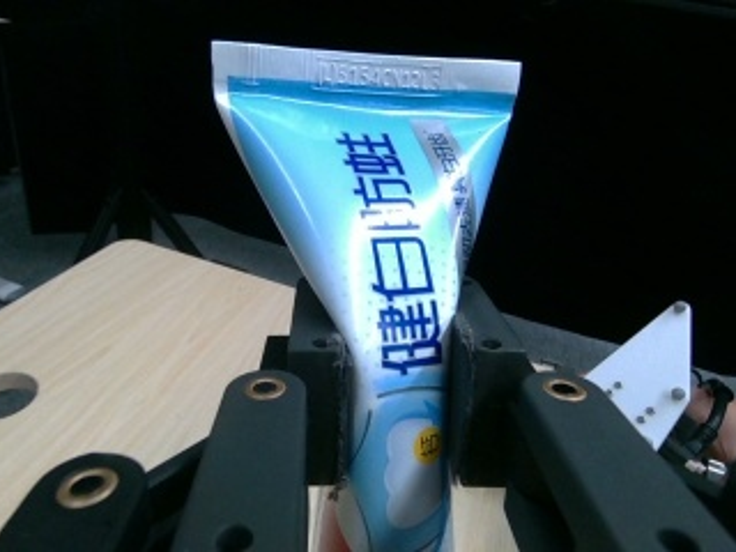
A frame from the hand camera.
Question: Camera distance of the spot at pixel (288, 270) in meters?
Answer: 1.61 m

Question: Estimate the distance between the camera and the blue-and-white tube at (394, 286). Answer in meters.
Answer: 0.08 m

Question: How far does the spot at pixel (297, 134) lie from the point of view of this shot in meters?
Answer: 0.09 m

